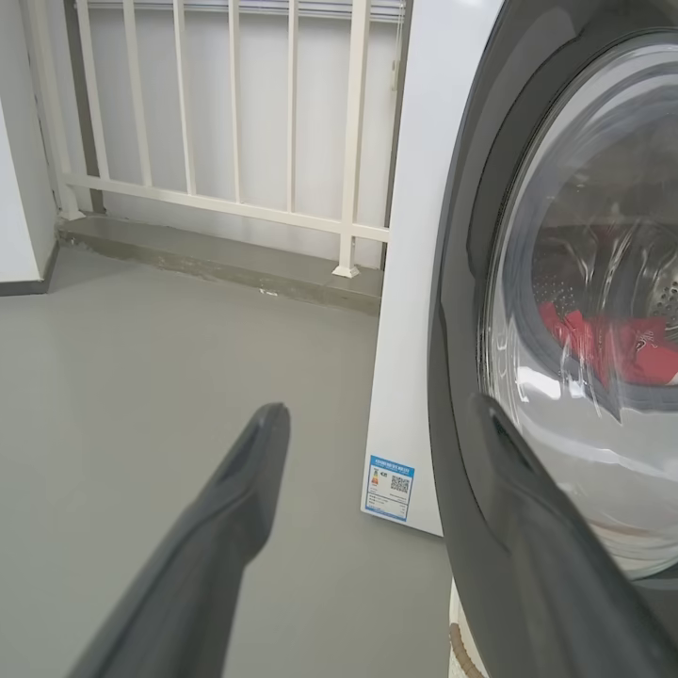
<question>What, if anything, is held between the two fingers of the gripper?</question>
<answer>Nothing</answer>
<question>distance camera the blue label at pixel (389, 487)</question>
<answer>~61.4 cm.</answer>
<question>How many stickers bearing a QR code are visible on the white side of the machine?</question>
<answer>One</answer>
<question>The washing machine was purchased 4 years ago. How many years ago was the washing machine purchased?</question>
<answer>The washing machine was purchased 4 years ago.</answer>
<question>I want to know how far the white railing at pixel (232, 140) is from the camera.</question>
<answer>~118.2 cm.</answer>
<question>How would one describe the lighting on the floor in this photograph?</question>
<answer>The floor is lit by soft, diffuse light without harsh shadows.</answer>
